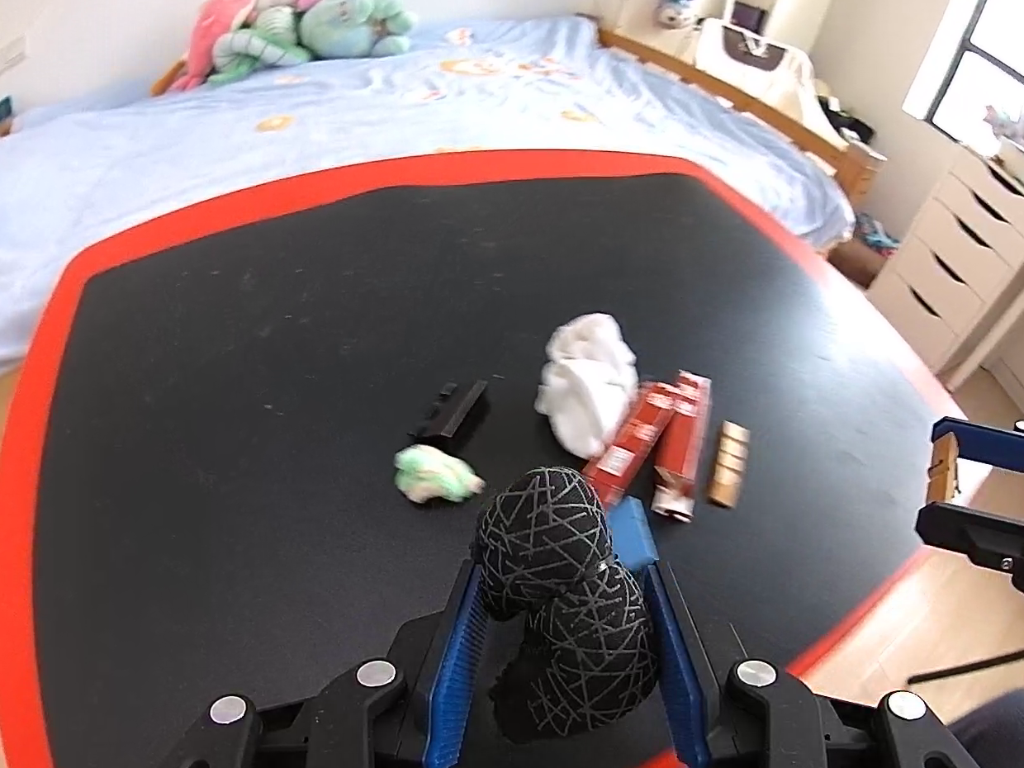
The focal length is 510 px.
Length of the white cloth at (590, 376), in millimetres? Around 74 mm long.
